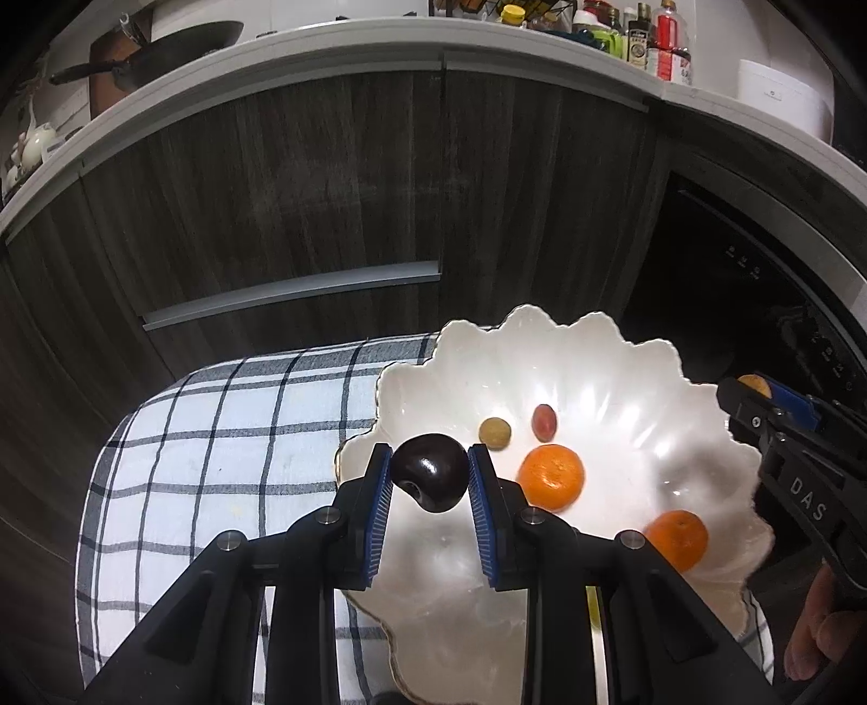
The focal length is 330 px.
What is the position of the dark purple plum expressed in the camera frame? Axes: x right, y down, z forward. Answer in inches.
(0.0, 1.5, 4.3)
